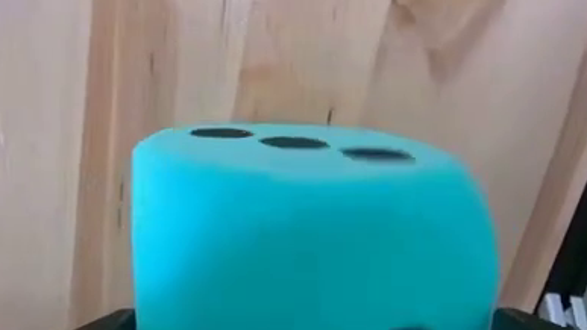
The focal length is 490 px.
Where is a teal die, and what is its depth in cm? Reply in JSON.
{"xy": [308, 283], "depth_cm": 8.9}
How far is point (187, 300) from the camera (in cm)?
8.8
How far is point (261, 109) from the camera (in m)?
0.158
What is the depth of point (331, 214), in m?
0.087
